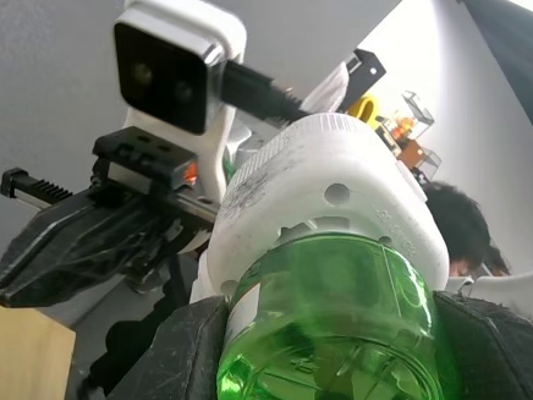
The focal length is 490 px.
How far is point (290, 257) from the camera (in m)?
0.095
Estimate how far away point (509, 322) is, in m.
0.078
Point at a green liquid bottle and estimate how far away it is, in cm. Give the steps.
Position in the image: (338, 388)
Endpoints: (223, 356), (450, 356)
Span in pixels = 450 - 223 = 227 px
Actual span ≈ 3.9 cm
Distance from the camera = focal length * actual span / span in pixels = 490 * 3.9 / 227 = 8.4 cm
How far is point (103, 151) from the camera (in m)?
0.192
